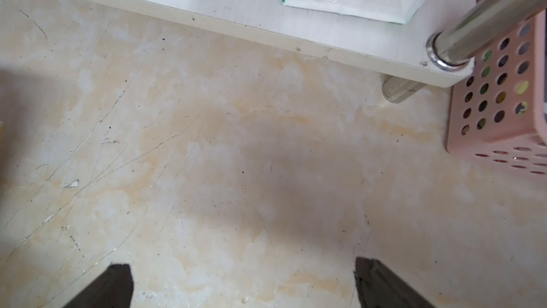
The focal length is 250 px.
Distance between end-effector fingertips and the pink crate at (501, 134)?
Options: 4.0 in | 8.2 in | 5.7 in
8.2 in

